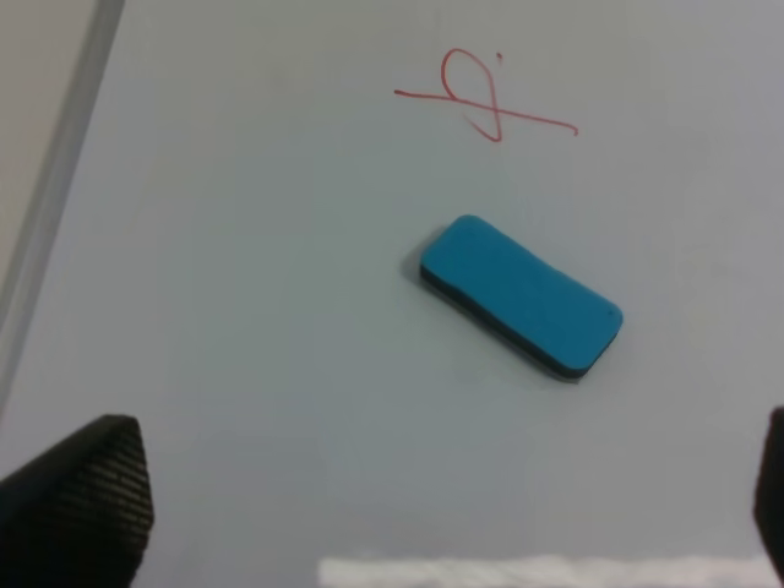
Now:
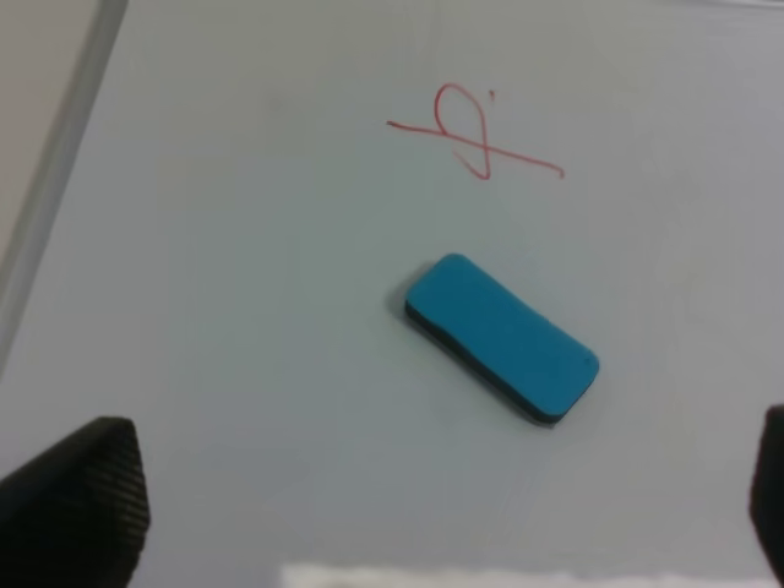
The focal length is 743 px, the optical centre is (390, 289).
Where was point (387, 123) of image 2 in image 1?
[394, 92]
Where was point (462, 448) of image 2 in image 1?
[486, 409]
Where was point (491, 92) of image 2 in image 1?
[499, 55]
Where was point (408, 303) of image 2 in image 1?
[423, 267]
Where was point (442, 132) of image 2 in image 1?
[451, 97]
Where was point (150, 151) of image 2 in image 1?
[159, 133]
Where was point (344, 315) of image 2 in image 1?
[361, 283]
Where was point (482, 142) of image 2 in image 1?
[491, 105]
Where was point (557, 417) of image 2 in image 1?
[582, 371]
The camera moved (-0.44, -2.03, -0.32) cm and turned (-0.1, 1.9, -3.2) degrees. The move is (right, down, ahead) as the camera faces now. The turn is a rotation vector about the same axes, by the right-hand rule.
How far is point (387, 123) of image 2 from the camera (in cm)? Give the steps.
Match in image 1: (394, 92)
Lens distortion: small
Corrected for the turn = (394, 92) rotated by (0.1, -1.9, 3.2) degrees = (380, 90)
Disparity in y = 90 - 123 = -33 px
Pixels from centre = 90 - 289 = -199 px
Depth = (focal length × move down - pixels from centre × move ahead) / disparity = (743 × (-2.03) - (-199) × (-0.32)) / (-33) = (-1508.29 - 63.68) / (-33) = -1571.97 / (-33) = 47.6 cm
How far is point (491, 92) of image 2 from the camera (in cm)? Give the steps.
Match in image 1: (499, 55)
Lens distortion: small
Corrected for the turn = (499, 55) rotated by (0.1, -1.9, 3.2) degrees = (487, 60)
Disparity in y = 60 - 92 = -32 px
Pixels from centre = 60 - 289 = -229 px
Depth = (focal length × move down - pixels from centre × move ahead) / disparity = (743 × (-2.03) - (-229) × (-0.32)) / (-32) = (-1508.29 - 73.28) / (-32) = -1581.57 / (-32) = 49.4 cm
